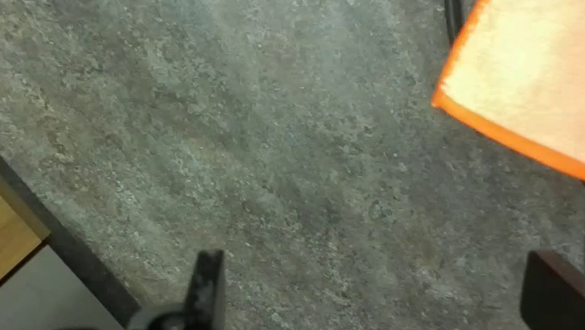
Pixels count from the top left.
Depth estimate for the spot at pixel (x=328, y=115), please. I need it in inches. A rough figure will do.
Roughly 49in.
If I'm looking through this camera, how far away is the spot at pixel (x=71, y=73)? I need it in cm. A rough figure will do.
Roughly 135cm.
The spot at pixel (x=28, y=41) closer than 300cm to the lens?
Yes.
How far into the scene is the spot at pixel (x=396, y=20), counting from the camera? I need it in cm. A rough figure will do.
Roughly 114cm.
